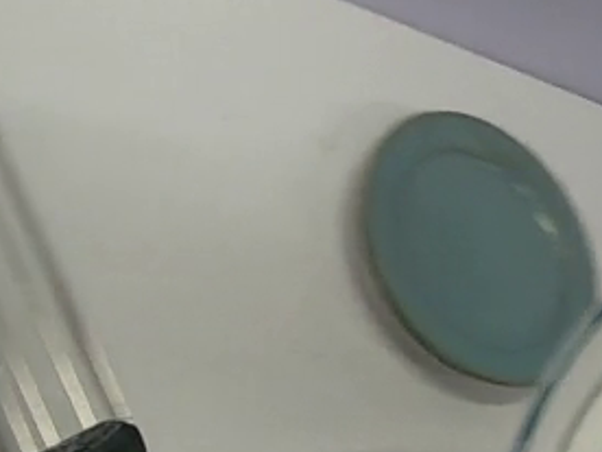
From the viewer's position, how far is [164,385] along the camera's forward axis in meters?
0.51

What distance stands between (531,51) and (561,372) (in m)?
0.61

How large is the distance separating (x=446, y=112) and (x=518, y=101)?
0.15 m

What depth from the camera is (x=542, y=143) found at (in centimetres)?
79.1

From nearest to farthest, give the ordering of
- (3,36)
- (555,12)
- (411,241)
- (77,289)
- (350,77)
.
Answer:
(77,289)
(3,36)
(411,241)
(350,77)
(555,12)

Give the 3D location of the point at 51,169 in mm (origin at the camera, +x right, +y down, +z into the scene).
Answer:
(-144, -31, 532)

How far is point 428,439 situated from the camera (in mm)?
579

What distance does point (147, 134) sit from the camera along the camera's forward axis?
22.71 inches

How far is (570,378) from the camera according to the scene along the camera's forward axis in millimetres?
244

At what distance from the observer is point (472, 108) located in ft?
2.50

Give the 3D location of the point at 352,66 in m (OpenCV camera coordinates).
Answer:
(0.043, -0.124, 0.704)

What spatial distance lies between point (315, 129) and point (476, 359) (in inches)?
8.14

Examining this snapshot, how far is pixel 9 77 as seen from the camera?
547mm

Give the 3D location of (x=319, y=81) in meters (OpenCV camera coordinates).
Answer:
(0.016, -0.108, 0.678)

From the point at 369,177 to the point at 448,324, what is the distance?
116 millimetres

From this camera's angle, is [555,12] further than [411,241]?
Yes

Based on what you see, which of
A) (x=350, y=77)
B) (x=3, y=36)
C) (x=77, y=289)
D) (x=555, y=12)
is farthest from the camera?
(x=555, y=12)

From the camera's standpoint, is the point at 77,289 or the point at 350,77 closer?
the point at 77,289

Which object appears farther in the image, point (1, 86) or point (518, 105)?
point (518, 105)

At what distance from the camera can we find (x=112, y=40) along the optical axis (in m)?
0.60

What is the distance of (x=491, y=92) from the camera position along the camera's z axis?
2.578 ft

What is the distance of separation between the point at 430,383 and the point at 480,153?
19.9cm

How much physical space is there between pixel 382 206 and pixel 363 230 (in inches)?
1.27
